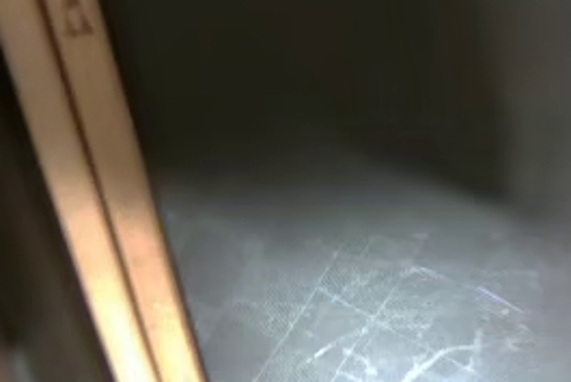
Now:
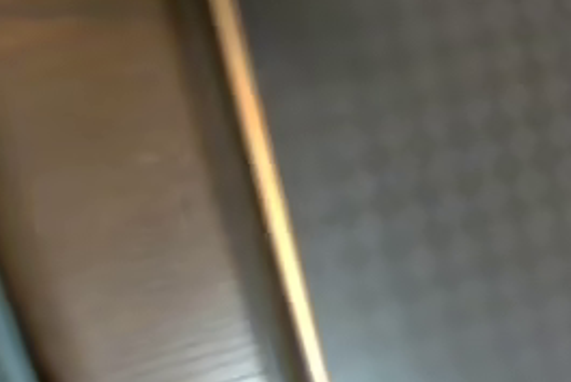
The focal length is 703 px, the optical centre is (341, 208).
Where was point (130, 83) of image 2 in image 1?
out of view
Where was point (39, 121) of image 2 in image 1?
out of view
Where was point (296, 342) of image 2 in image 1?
out of view
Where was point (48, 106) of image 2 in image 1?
out of view
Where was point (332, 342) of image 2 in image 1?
out of view
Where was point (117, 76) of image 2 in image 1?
out of view
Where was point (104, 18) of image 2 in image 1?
out of view
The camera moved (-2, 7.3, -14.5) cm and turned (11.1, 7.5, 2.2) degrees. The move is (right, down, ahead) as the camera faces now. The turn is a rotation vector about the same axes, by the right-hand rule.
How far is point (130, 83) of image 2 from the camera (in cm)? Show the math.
Match in image 1: out of view, so can't triangulate
Estimated depth ≈ 25.2 cm
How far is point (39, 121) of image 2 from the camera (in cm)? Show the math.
Match in image 1: out of view, so can't triangulate
Estimated depth ≈ 24.7 cm
